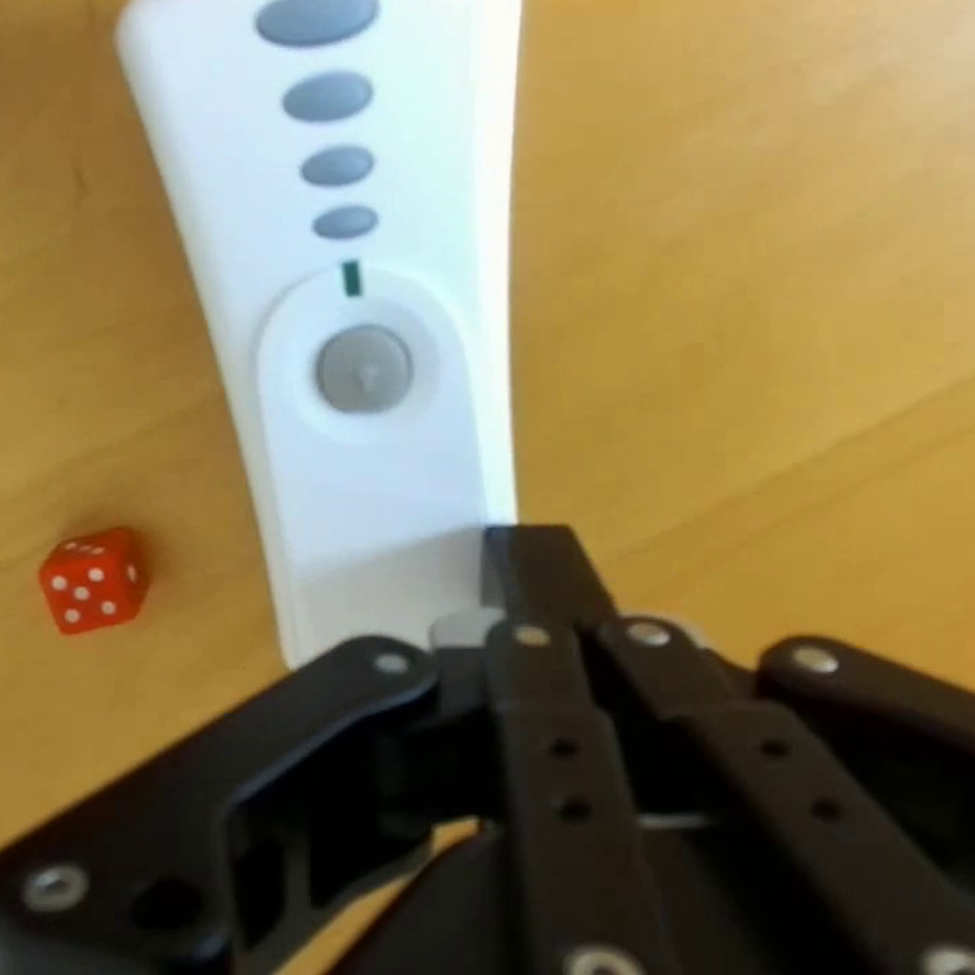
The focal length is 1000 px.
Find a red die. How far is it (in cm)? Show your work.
Location: (94, 581)
Opposite edges: (43, 594), (145, 568)
Apparent size = √((145 − 43)² + (594 − 568)²) = 105 px
True size ≈ 2.0 cm
Distance from the camera = focal length × true size ÷ apparent size = 1000 × 2.0 ÷ 105 = 19.0 cm
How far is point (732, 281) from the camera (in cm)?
18.8
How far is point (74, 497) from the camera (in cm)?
20.4
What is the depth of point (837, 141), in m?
0.179
